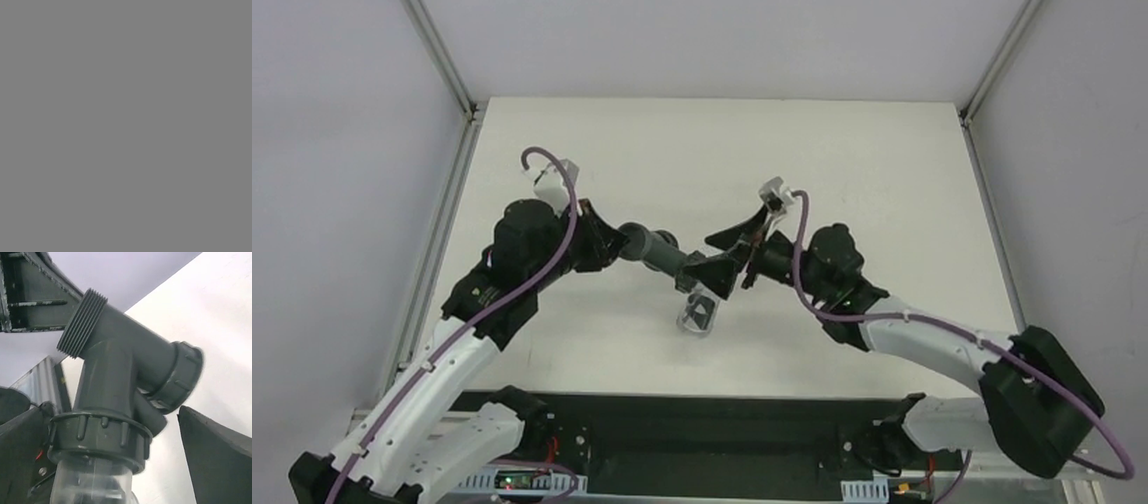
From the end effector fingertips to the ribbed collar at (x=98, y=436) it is 25 millimeters.
